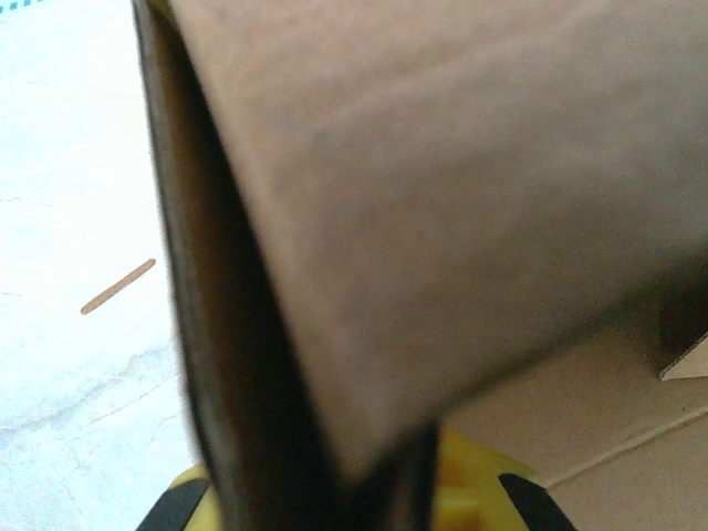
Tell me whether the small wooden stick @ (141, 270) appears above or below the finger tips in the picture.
Above
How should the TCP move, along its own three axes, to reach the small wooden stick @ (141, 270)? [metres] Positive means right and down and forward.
[-0.100, 0.020, 0.119]
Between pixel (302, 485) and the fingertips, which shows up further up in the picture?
The fingertips
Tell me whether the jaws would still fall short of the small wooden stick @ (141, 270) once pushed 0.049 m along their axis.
Yes
